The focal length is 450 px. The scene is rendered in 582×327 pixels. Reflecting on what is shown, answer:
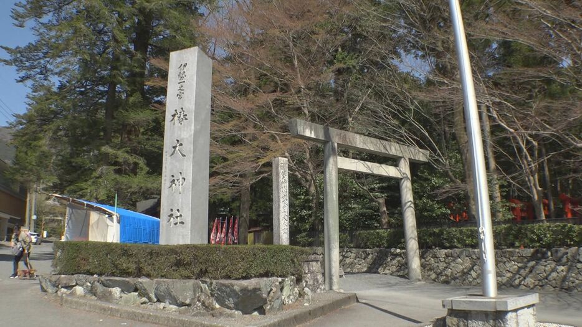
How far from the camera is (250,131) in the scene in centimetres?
1661

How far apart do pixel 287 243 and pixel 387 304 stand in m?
2.77

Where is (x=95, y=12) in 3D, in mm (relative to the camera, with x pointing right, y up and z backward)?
(-8628, 6687, -19906)

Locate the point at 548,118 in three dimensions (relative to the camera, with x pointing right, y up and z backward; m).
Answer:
(6.51, 1.14, -11.42)

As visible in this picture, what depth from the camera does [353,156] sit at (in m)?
19.3

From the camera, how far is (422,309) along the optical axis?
9039 millimetres

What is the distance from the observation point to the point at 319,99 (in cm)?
1738

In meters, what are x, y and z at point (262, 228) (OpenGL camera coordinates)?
(-1.57, -3.63, -25.00)

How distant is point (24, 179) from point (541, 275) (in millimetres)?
22161

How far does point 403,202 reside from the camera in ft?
45.8

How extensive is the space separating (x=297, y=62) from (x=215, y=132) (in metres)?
4.17

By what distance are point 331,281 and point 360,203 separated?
28.0 feet

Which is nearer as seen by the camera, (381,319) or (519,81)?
(381,319)

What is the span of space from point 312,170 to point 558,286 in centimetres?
890

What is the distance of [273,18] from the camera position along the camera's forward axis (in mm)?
16781

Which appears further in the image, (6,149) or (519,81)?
(6,149)

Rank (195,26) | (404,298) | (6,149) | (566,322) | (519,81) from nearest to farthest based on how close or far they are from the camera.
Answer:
(566,322), (404,298), (519,81), (195,26), (6,149)

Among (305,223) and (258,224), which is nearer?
(305,223)

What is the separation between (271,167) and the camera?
18656 mm

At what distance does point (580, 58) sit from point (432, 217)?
28.1 ft

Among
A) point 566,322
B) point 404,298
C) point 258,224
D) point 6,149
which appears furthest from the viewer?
point 6,149

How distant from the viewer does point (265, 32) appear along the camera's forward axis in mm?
17484

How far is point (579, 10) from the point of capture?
10375mm
